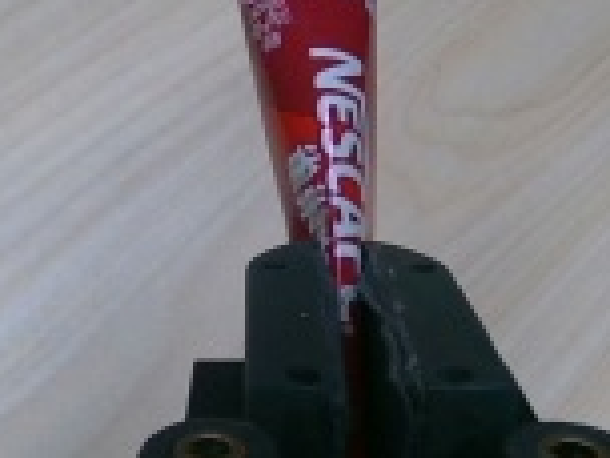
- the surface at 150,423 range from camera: 180 mm
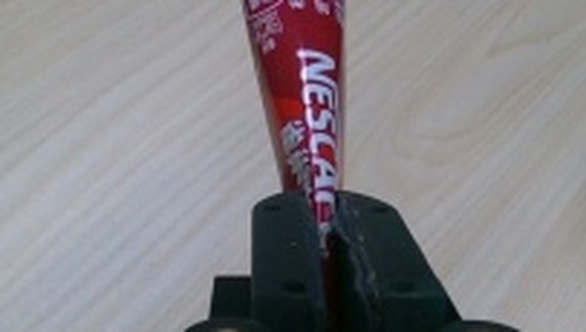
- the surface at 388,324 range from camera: 76 mm
